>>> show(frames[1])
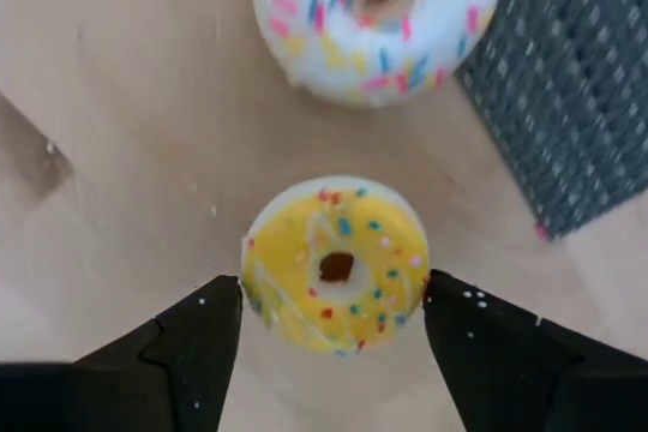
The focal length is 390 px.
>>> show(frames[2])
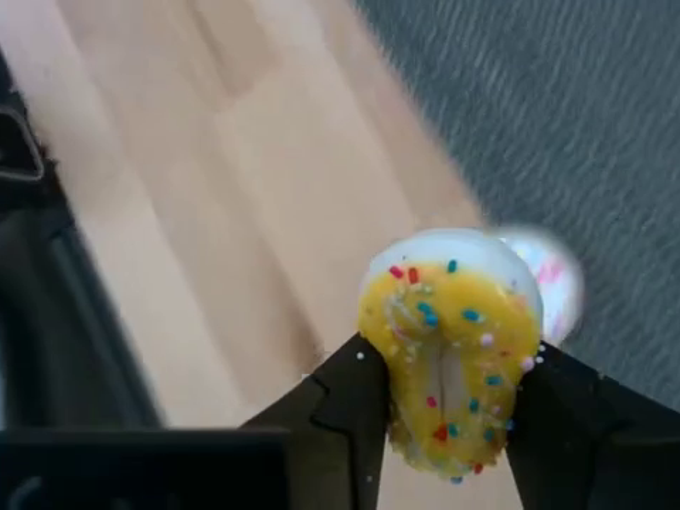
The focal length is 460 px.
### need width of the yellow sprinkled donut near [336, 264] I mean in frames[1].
about 1.8 inches

